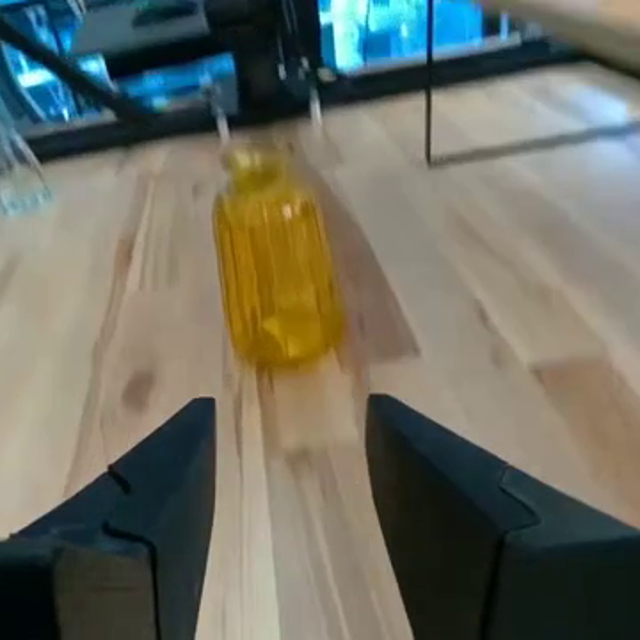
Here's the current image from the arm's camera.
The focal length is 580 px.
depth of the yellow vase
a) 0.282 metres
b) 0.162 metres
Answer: a
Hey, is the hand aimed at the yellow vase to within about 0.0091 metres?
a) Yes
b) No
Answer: b
